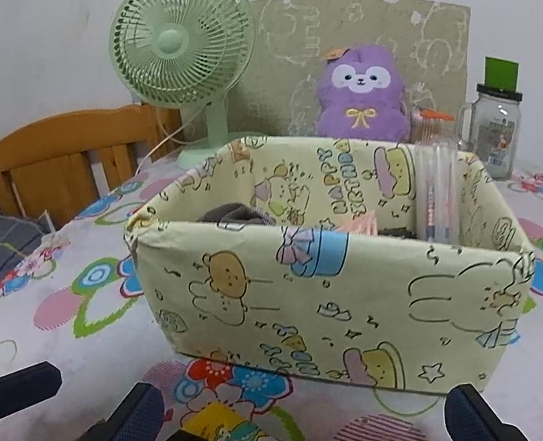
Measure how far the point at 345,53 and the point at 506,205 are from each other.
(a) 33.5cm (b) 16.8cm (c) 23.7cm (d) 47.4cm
d
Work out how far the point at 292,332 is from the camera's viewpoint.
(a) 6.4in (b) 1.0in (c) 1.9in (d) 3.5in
a
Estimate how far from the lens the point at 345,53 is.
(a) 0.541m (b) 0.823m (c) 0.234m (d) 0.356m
a
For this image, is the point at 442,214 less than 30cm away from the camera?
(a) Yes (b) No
a
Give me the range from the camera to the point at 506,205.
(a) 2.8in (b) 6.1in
b
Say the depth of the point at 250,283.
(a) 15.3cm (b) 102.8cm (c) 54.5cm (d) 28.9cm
a
